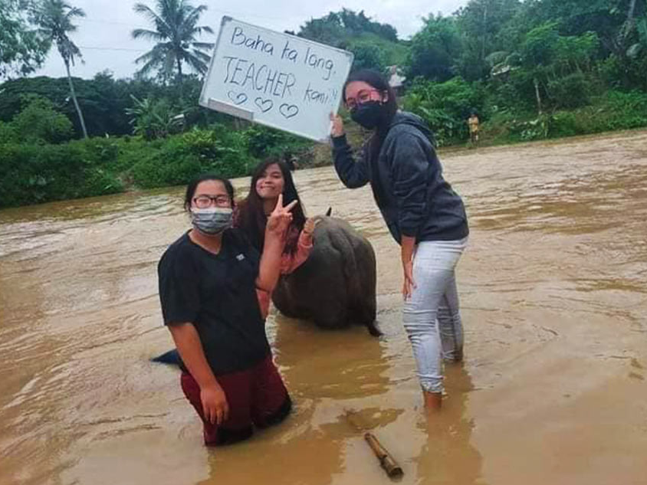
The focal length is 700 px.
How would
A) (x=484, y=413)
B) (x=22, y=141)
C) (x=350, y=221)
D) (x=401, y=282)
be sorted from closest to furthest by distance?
(x=484, y=413) < (x=401, y=282) < (x=350, y=221) < (x=22, y=141)

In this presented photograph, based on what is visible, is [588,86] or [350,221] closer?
[350,221]

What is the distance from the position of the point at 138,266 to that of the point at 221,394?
19.2ft

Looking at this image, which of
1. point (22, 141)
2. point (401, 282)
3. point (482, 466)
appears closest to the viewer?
point (482, 466)

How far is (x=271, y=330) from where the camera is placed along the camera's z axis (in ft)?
16.6

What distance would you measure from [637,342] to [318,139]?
6.88 feet

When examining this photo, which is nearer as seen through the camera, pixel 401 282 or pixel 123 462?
pixel 123 462

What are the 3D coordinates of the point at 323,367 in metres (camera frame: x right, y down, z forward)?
(0.00, 0.75, 4.21)

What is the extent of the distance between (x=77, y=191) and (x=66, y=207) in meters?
4.23

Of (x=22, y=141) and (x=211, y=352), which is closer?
(x=211, y=352)

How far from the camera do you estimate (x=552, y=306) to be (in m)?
4.75

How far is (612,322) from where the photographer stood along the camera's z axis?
4.22m

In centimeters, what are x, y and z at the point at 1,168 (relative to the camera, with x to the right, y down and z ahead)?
(-1107, -256, 2420)

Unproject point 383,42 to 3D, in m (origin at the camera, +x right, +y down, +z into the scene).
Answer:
(4.86, -16.14, 56.13)

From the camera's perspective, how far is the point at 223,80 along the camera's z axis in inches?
158

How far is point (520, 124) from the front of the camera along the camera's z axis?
90.9 ft

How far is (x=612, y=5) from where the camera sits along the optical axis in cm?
3218

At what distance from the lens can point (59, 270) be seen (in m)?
8.99

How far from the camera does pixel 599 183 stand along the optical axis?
10356 millimetres

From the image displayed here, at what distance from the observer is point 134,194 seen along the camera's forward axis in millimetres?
24024

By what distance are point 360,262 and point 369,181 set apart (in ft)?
4.21

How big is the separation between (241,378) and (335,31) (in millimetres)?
48864

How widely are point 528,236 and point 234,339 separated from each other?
4.88 meters
